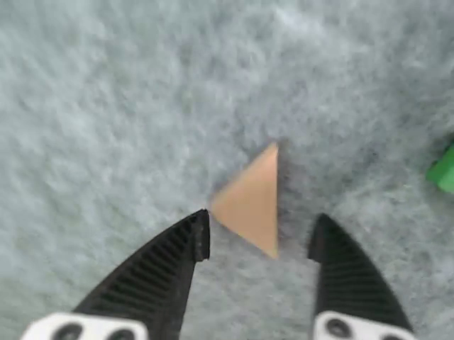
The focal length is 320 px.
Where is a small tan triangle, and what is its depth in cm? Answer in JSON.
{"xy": [252, 202], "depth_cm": 11.5}
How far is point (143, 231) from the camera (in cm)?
13.1
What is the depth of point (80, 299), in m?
0.145
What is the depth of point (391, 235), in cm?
13.4
